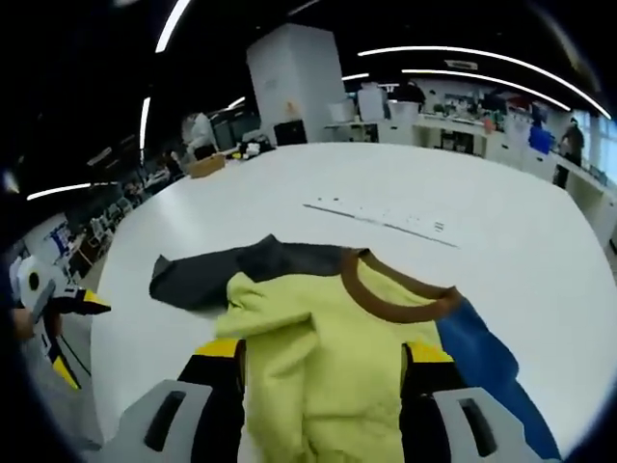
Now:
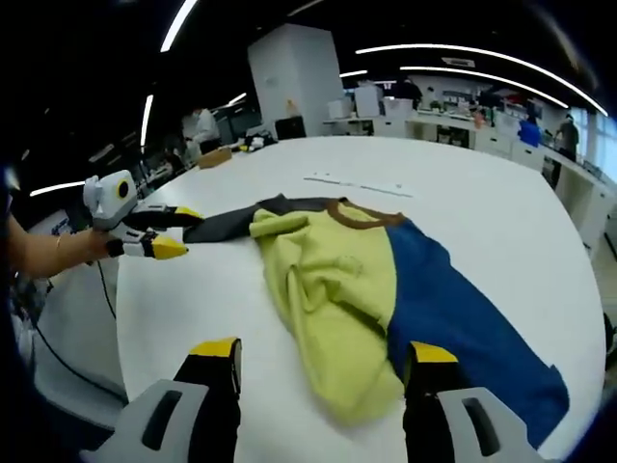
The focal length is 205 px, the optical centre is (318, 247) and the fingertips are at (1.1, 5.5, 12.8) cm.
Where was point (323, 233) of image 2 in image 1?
[337, 334]
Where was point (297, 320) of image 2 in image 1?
out of view
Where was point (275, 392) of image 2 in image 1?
out of view
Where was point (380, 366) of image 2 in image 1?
out of view
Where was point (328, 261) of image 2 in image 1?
[350, 413]
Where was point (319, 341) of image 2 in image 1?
out of view
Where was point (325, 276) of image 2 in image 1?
[346, 451]
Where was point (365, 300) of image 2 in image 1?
out of view
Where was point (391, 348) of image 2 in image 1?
out of view
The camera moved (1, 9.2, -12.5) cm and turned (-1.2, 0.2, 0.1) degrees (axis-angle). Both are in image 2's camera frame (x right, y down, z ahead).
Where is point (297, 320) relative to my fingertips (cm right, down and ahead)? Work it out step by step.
In image 1: out of view, so can't triangulate
Estimated depth ≈ 17.1 cm
Right of the camera ≈ -1.8 cm
Down from the camera ≈ 6.4 cm
Offset = (right, down, depth) − fingertips = (-1.8, 6.4, 17.1) − (1.1, 5.5, 12.8) = (-2.9, 0.9, 4.3) cm
Between the fingers? no
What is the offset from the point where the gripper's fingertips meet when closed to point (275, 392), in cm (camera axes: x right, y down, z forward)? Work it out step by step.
In image 1: out of view, so can't triangulate
Estimated depth ≈ 14.0 cm
Right of the camera ≈ -3.7 cm
Down from the camera ≈ 12.3 cm
Offset = (right, down, depth) − fingertips = (-3.7, 12.3, 14.0) − (1.1, 5.5, 12.8) = (-4.8, 6.8, 1.2) cm
Between the fingers? no
